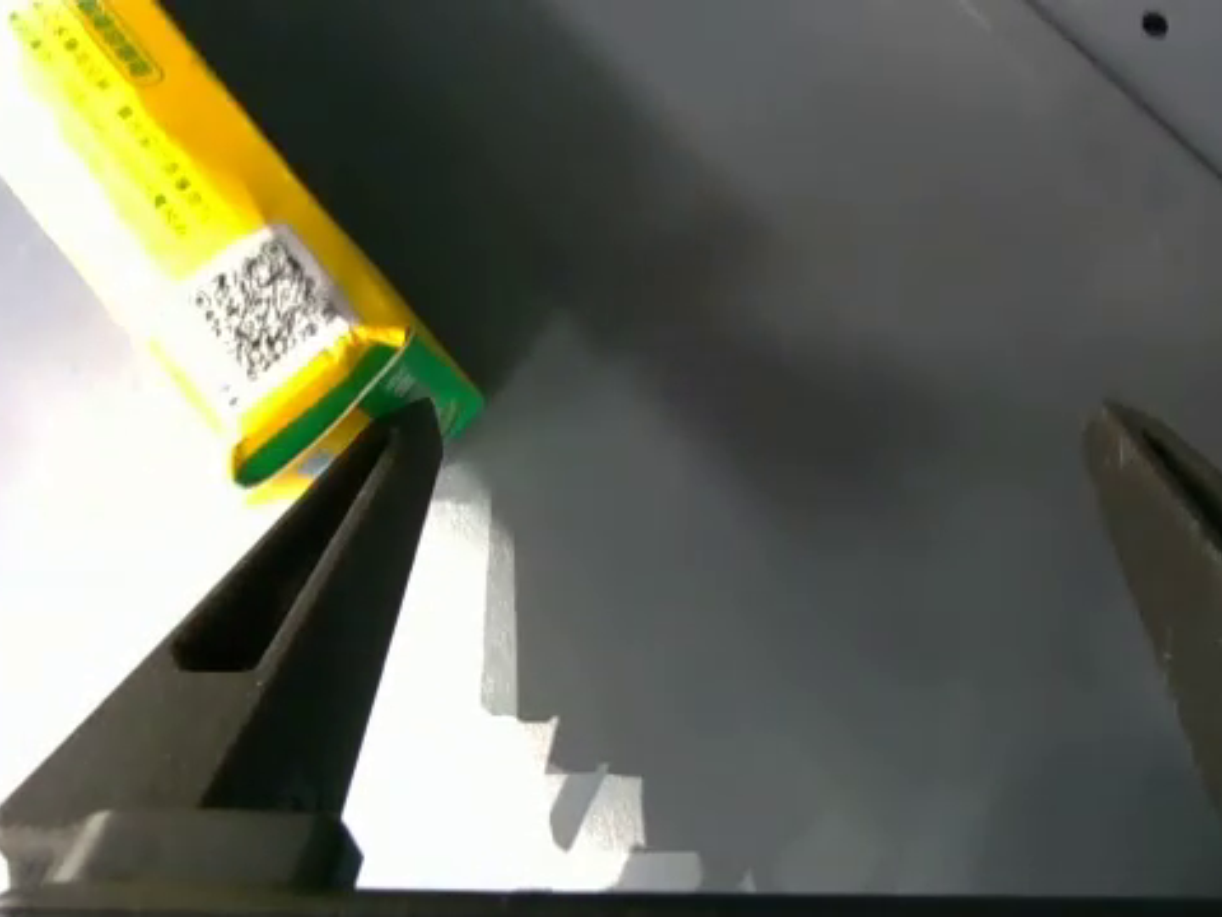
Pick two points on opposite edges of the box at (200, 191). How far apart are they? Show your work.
Actual size ≈ 3.3 cm
Edge pixels: (89, 284), (266, 137)
Apparent size = √((266 - 89)² + (284 - 137)²) = 230 px
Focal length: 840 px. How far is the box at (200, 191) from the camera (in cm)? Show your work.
Depth = focal length · actual size / apparent size = 840 · 3.3 / 230 = 12.1 cm
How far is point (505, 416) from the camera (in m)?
0.16
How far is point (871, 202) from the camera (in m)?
0.17
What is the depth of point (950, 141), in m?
0.18
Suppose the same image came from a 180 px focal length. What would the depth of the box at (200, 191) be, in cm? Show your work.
Depth = focal length · actual size / apparent size = 180 · 3.3 / 230 = 2.6 cm
